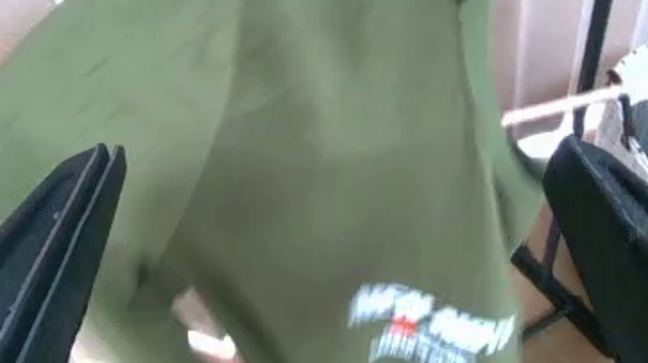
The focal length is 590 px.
The depth at point (641, 16) is 1.39 m.
From where the picture was taken, point (514, 93) is about 1.32 m away.
Point (514, 31) has a depth from the camera of 1.19 m.
The depth at point (512, 49) is 1.22 m.
